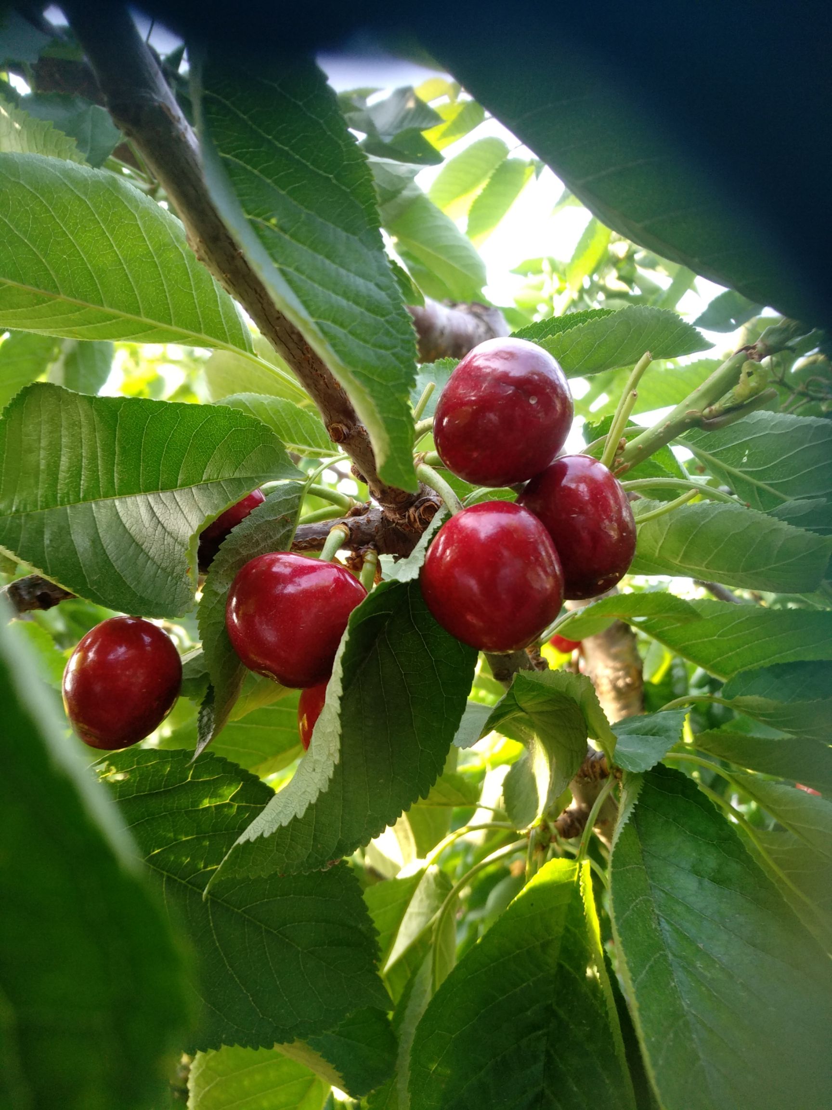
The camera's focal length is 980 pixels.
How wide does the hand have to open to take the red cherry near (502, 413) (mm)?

About 27 mm.

